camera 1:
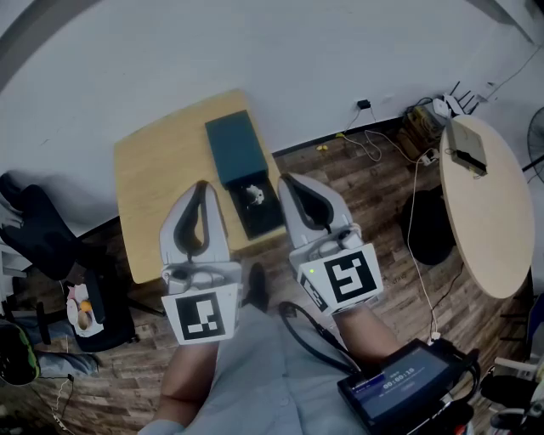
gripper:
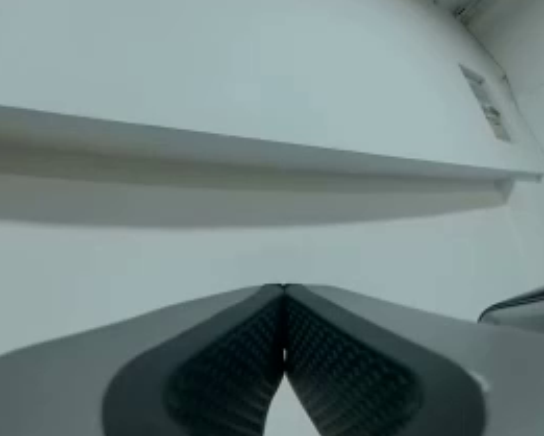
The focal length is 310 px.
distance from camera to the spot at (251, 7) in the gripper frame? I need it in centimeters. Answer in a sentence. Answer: Measured from the camera, the spot at (251, 7) in the gripper frame is 82.4cm away.
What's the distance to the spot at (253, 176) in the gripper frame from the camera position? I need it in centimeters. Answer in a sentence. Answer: From where the picture was taken, the spot at (253, 176) in the gripper frame is about 86.2cm away.
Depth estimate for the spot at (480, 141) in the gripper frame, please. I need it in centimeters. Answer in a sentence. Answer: The spot at (480, 141) in the gripper frame is at a depth of 139.6cm.
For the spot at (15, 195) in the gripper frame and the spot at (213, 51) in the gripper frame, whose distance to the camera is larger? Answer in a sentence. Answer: Between the spot at (15, 195) in the gripper frame and the spot at (213, 51) in the gripper frame, the object deeper in the scene is the spot at (213, 51) in the gripper frame.
